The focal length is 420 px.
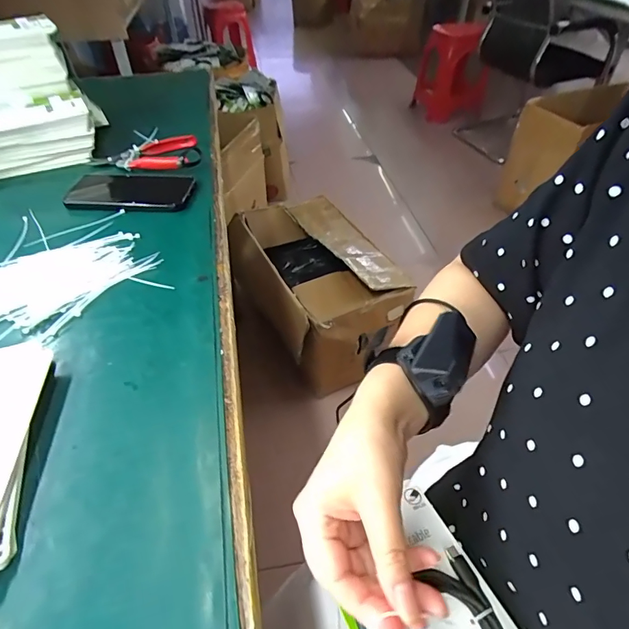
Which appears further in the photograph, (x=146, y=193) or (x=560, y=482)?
(x=146, y=193)

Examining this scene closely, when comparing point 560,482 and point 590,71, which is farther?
point 590,71

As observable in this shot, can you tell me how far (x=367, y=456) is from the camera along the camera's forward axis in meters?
0.26

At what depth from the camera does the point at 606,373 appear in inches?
8.15

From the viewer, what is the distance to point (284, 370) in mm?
1205

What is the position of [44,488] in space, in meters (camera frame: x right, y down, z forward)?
(-0.182, 0.117, 0.279)

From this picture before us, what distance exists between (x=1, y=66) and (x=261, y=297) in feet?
2.49

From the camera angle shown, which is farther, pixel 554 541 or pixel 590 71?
pixel 590 71

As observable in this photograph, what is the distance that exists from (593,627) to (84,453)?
31.4cm

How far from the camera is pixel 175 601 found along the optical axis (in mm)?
236

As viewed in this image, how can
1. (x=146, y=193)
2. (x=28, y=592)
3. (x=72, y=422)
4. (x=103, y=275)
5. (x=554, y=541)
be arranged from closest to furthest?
(x=554, y=541), (x=28, y=592), (x=72, y=422), (x=103, y=275), (x=146, y=193)

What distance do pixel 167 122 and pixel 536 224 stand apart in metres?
0.79

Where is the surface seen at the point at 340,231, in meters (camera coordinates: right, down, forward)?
(0.080, -0.256, 1.302)

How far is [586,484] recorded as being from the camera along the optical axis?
0.20m

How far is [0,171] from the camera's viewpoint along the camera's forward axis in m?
0.58

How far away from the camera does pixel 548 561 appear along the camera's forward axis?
8.62 inches

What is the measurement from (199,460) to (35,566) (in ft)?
0.35

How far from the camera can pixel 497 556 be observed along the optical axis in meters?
0.27

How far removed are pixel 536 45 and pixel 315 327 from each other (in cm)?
223.0

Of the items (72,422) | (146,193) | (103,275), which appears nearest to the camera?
(72,422)

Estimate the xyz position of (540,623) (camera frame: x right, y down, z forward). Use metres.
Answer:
(0.123, 0.169, 0.229)

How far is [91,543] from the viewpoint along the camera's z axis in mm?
255

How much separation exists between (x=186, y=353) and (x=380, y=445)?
19.2cm
